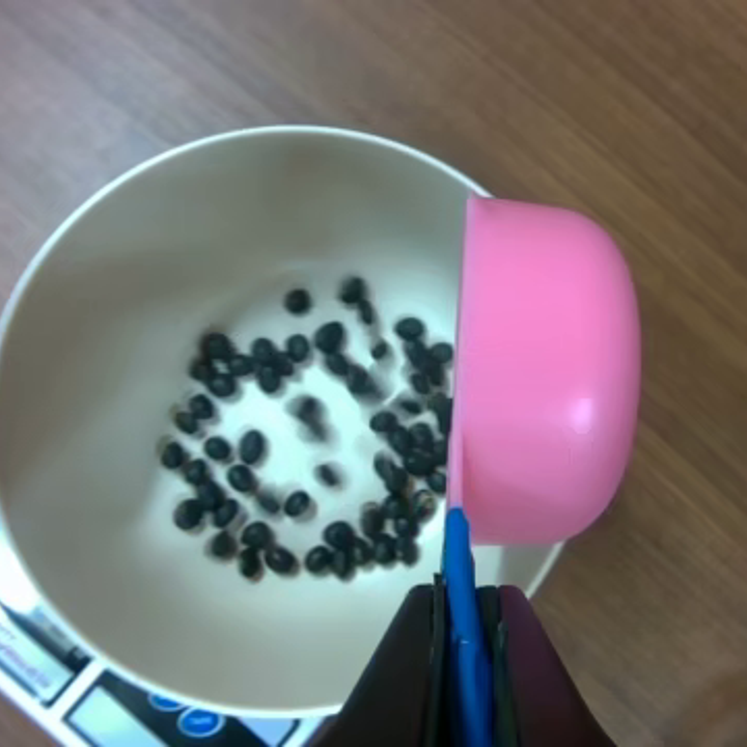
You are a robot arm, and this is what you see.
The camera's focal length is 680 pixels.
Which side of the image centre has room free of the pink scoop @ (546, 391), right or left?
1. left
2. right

1. left

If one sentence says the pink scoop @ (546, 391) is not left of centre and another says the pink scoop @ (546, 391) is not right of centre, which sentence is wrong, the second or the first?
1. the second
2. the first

1. the second

